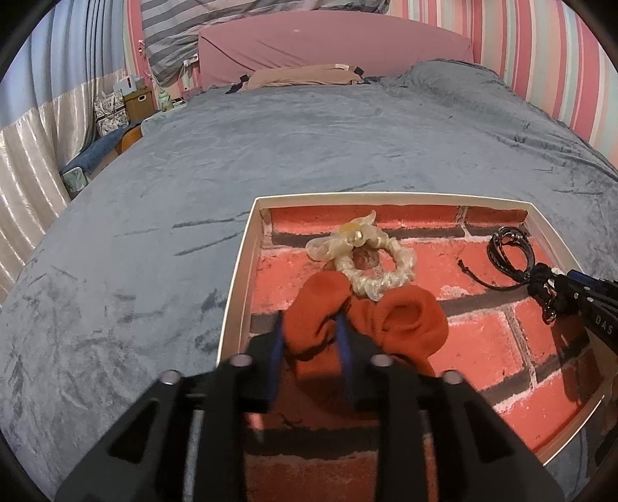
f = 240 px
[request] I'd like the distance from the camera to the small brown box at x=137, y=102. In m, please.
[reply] About 1.191 m.
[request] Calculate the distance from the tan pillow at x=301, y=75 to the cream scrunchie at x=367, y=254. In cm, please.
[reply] approx 137.1 cm
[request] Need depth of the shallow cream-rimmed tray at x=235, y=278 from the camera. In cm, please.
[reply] That's 13.9 cm.
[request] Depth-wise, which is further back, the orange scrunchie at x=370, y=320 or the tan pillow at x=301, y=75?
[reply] Farther: the tan pillow
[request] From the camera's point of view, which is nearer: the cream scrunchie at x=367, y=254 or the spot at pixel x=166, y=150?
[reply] It's the cream scrunchie at x=367, y=254.
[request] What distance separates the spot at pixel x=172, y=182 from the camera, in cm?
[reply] Roughly 31.3 cm.
